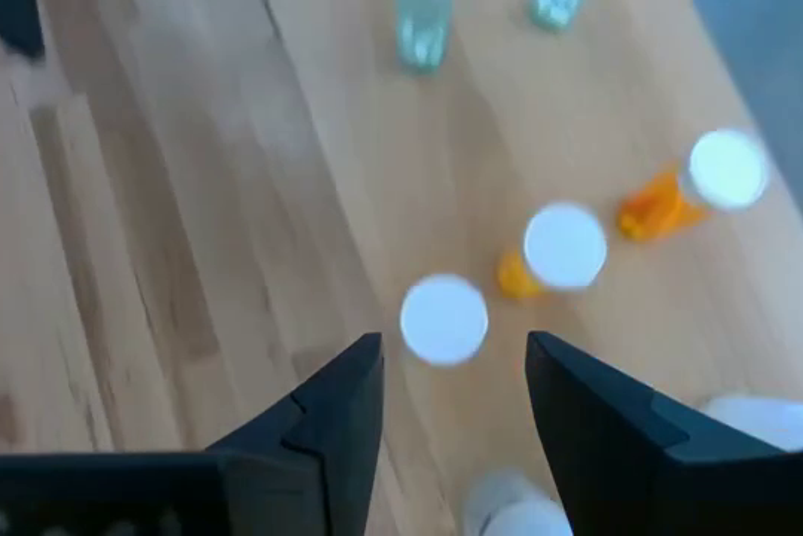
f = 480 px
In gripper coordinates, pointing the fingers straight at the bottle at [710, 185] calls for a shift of 8.4cm right and 2.6cm up.
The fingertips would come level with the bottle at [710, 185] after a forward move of 5.9cm.
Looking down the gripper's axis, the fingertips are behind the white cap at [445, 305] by 3.4cm.
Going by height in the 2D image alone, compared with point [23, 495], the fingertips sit higher.
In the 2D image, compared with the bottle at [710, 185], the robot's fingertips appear lower.
